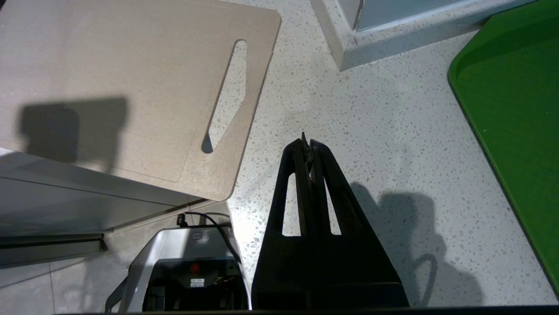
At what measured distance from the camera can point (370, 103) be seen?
0.308m

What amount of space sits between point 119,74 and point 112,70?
11mm

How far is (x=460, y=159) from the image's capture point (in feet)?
0.947

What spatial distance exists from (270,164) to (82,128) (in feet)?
0.657

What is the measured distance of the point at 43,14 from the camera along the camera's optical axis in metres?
0.339

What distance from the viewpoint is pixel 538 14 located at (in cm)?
28.1

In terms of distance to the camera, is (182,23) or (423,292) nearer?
(423,292)

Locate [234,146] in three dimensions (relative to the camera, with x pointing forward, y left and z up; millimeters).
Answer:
(306, 50, 13)

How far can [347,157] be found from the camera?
0.975 feet

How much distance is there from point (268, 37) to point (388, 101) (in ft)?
0.508

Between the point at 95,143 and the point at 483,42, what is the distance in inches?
16.23

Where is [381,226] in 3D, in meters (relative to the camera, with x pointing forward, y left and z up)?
(0.278, -0.100, -0.067)

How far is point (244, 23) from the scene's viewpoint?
0.338 metres

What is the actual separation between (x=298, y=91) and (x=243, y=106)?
0.063 metres

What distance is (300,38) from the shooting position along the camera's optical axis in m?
0.329

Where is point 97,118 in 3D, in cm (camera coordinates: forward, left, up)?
(29.6, 19.4, 4.3)

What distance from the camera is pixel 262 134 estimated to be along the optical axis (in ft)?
1.015

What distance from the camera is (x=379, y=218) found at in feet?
0.924

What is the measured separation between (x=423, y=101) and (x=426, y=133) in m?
0.036
